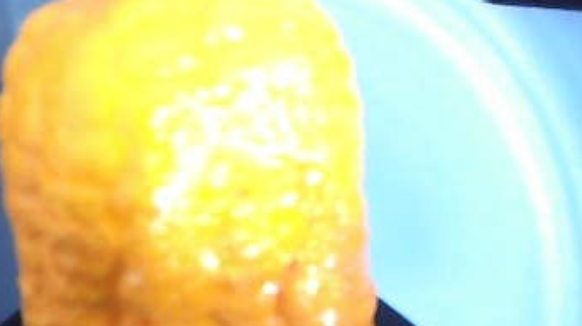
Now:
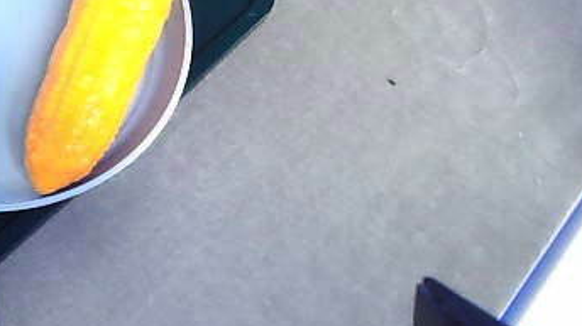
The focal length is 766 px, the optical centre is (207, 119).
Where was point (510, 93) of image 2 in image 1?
out of view
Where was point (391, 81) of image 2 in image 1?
out of view
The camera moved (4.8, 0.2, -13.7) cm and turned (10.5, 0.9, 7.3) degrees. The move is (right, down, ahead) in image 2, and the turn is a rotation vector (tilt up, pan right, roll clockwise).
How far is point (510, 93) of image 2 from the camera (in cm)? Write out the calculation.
In image 1: out of view, so can't triangulate
Depth ≈ 47.8 cm
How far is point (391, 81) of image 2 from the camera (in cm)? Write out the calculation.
In image 1: out of view, so can't triangulate
Depth ≈ 46.1 cm
